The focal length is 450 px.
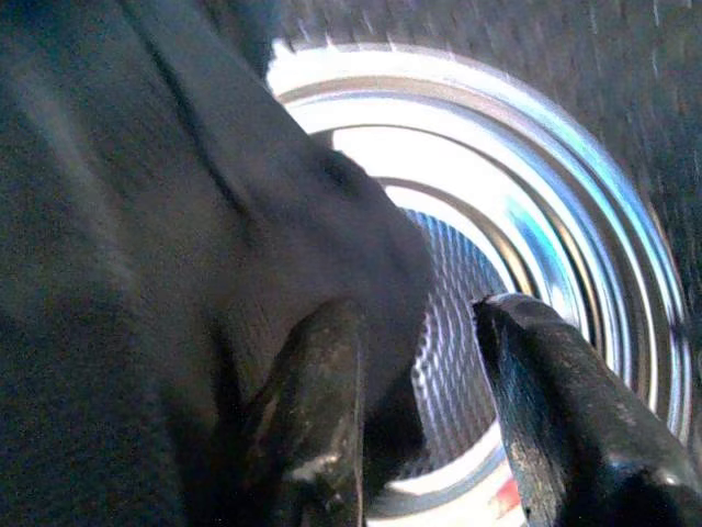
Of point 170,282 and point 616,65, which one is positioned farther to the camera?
point 616,65

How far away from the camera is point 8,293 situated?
64 mm

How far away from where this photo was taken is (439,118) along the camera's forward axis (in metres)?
0.454

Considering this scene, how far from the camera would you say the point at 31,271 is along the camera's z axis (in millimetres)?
65

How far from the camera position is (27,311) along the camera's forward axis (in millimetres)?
64

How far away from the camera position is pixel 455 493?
1.473 ft

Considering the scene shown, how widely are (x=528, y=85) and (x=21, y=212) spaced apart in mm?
458

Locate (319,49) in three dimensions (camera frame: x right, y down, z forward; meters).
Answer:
(-0.028, -0.181, 0.384)

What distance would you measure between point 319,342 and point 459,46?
41.3 cm

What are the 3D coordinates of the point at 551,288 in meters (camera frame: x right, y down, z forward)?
(0.225, 0.033, 0.502)

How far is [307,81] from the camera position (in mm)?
399

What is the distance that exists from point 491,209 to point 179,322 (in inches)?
18.12

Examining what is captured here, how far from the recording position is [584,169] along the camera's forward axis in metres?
0.467

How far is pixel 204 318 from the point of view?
0.271 feet

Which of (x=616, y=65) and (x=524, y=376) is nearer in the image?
(x=524, y=376)

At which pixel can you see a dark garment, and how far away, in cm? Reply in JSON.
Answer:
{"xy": [163, 220], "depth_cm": 8.4}

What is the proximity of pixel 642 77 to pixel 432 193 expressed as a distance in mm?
212

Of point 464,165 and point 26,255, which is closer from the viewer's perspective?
point 26,255
